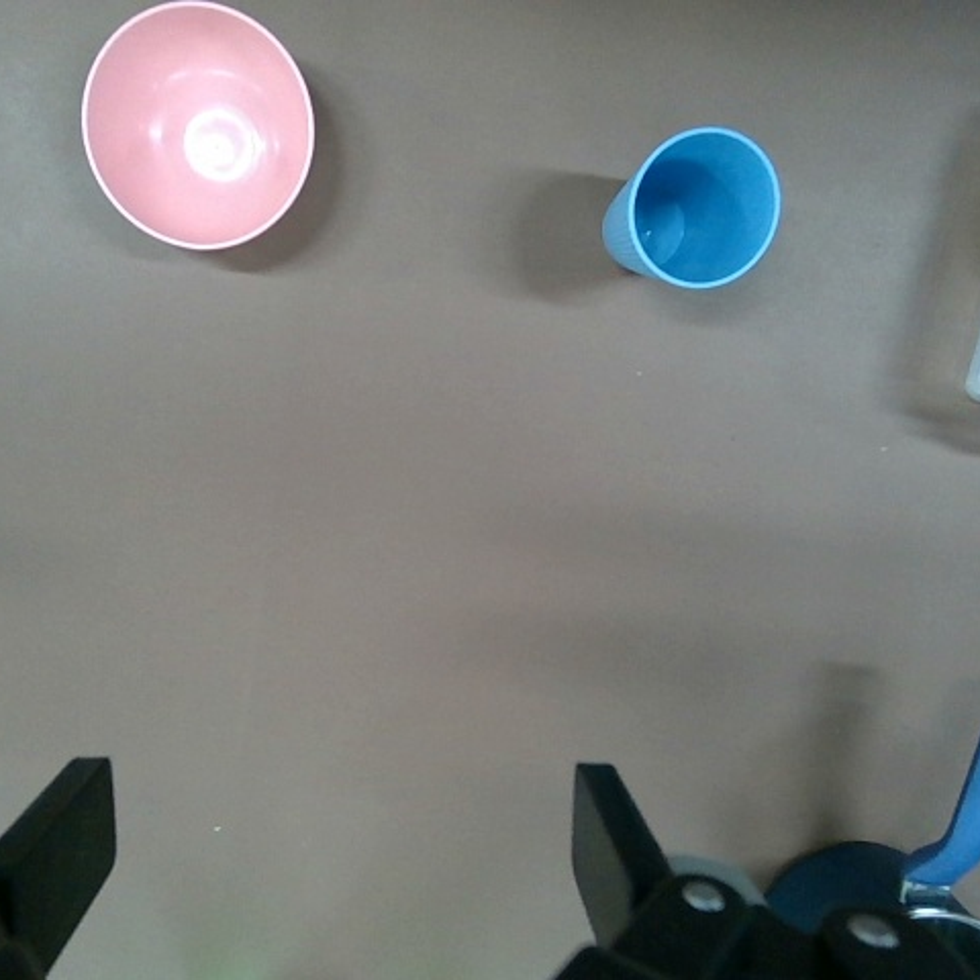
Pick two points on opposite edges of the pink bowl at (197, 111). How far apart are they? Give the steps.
Actual span ≈ 13.6 cm
Edge pixels: (116, 206), (279, 43)
Span in the image = √((279 - 116)² + (206 - 43)²) = 231 px
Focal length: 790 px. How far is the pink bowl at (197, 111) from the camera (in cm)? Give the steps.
Distance = focal length · actual span / span in the image = 790 · 13.6 / 231 = 46.5 cm
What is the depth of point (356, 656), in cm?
59.5
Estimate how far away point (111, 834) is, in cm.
15.1
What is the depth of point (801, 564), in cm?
58.5
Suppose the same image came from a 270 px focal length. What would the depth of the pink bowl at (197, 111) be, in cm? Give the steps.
Distance = focal length · actual span / span in the image = 270 · 13.6 / 231 = 15.9 cm
